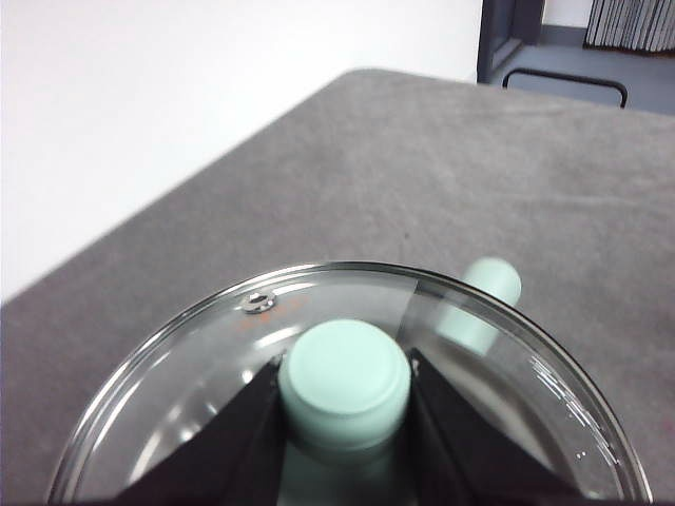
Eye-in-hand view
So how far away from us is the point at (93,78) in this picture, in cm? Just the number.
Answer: 46.2
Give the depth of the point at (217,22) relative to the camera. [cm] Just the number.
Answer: 56.3
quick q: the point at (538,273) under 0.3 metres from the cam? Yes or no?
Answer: No
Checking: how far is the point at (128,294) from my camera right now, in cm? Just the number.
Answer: 44.6
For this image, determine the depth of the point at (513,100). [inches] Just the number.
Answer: 27.1
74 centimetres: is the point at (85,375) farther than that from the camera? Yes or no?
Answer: No
